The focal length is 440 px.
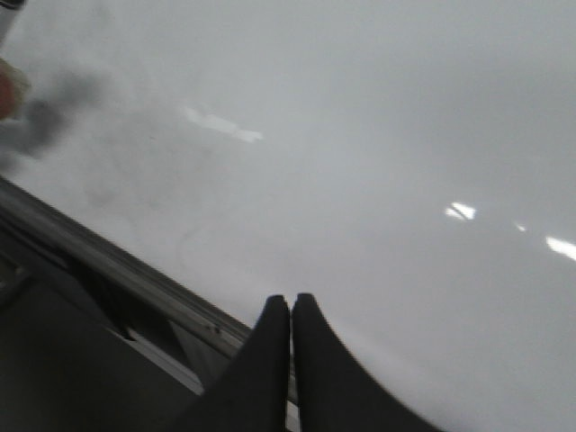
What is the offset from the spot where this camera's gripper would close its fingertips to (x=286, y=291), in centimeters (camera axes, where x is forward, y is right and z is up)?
(11.5, -0.3, -1.3)

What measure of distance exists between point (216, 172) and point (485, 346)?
0.586ft

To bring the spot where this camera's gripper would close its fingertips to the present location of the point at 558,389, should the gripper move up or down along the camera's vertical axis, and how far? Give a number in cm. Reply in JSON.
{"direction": "down", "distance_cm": 4.6}

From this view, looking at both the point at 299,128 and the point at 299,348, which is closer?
the point at 299,348

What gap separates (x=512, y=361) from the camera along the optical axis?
0.20 metres

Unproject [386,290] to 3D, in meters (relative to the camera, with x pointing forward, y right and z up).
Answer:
(0.221, 0.048, -0.042)

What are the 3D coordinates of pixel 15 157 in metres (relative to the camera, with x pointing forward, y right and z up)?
(0.330, -0.205, 0.036)

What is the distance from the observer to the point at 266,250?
246 mm

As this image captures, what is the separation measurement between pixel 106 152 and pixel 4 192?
8.2 cm

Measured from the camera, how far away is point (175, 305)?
0.831ft

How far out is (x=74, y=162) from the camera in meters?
0.32

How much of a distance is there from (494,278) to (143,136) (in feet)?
0.79

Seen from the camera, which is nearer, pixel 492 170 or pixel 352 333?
pixel 352 333

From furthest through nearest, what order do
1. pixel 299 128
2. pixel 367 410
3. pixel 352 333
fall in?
pixel 299 128
pixel 352 333
pixel 367 410

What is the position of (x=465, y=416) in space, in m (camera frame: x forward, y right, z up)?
(0.190, 0.074, -0.089)

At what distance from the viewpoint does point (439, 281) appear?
0.714ft

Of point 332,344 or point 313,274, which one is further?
point 313,274

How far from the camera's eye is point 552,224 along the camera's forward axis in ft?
0.71

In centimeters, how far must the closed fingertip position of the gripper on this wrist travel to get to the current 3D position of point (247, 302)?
12.3

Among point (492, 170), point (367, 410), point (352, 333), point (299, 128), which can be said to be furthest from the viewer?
point (299, 128)

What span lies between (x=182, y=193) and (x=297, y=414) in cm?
20.5

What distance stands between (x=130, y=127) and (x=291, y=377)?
250mm

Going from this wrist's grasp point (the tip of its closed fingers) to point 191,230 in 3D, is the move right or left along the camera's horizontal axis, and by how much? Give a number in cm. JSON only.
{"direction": "left", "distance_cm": 6.1}

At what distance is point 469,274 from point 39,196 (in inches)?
10.69

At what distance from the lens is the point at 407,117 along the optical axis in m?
0.26

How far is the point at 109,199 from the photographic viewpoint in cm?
29.3

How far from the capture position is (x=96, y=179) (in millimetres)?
303
